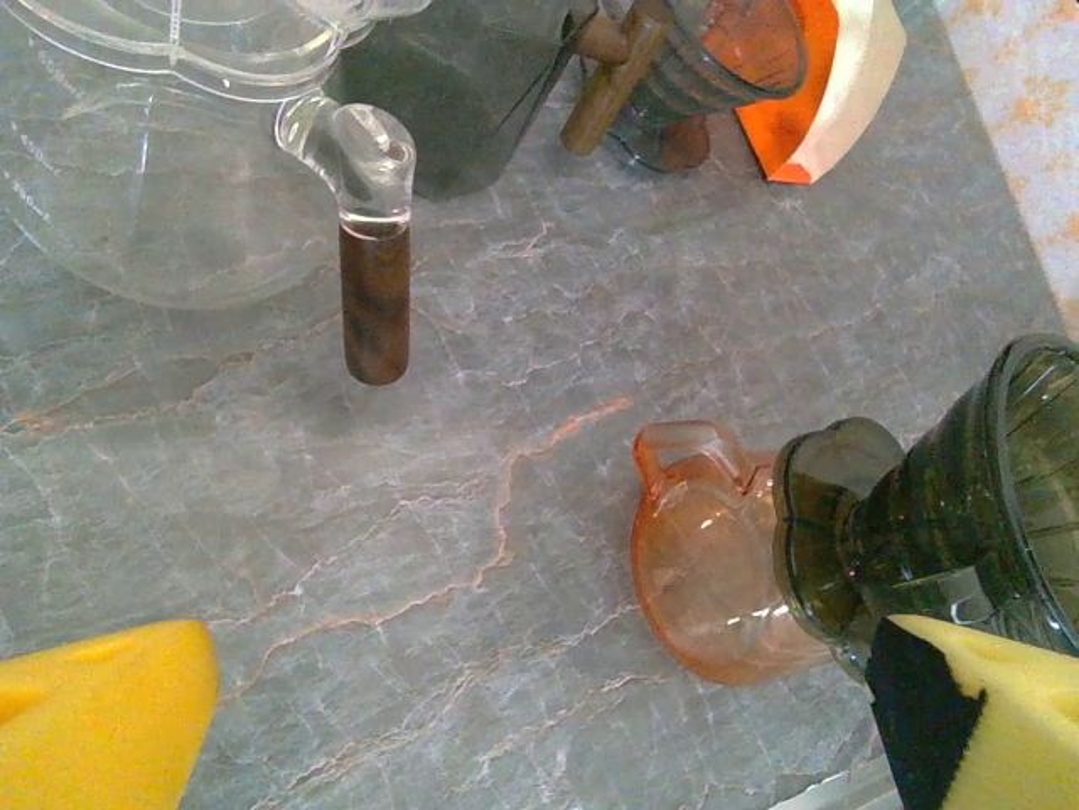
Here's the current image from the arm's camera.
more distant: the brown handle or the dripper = The brown handle.
